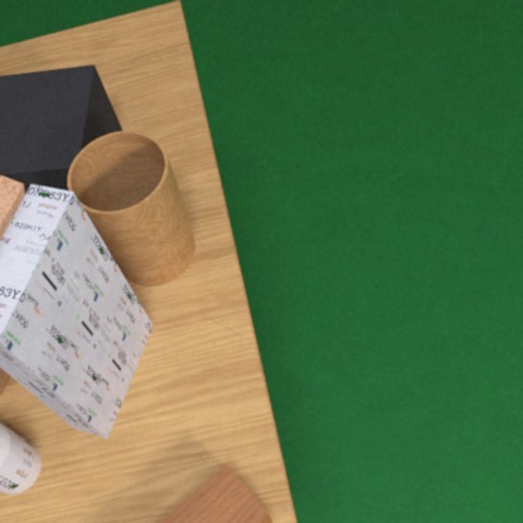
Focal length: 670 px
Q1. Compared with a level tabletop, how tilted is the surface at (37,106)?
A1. approx. 0 degrees

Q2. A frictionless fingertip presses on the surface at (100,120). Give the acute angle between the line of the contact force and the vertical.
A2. approx. 90 degrees

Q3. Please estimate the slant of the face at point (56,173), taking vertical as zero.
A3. approx. 2 degrees

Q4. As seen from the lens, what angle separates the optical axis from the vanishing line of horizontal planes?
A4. approx. 59 degrees

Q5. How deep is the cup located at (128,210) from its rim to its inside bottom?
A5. approx. 13 cm

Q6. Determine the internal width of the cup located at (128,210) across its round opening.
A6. approx. 8 cm

